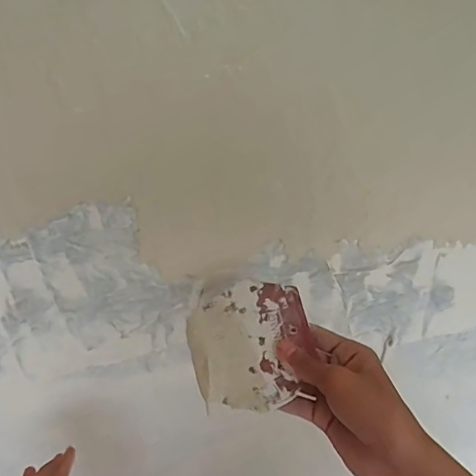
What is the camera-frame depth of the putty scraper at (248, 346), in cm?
36.5
